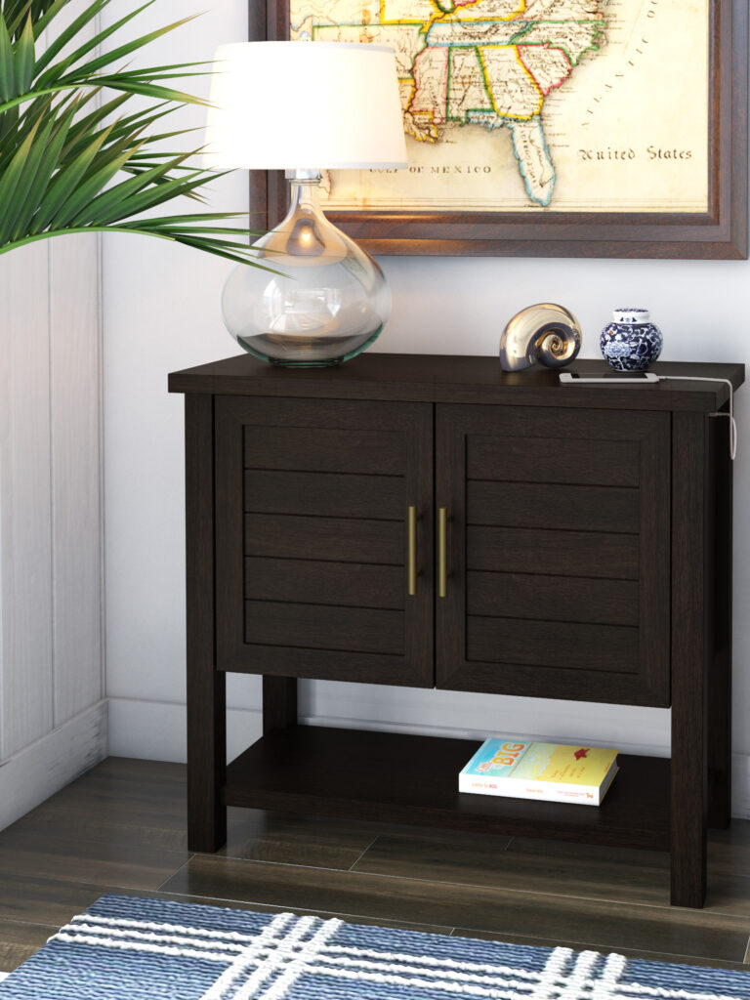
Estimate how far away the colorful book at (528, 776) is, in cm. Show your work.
Endpoints: (464, 765), (613, 779)
Real size ≈ 25.7 cm
Apparent size = √((613 − 464)² + (779 − 765)²) = 150 px
Focal length ≈ 1310 px
Depth = focal length × real size ÷ apparent size = 1310 × 25.7 ÷ 150 = 224.4 cm
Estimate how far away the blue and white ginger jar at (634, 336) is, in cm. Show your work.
Endpoints: (631, 307), (631, 372)
Real size ≈ 10.7 cm
Apparent size = 372 − 307 = 65 px
Depth = focal length × real size ÷ apparent size = 1310 × 10.7 ÷ 65 = 215.6 cm
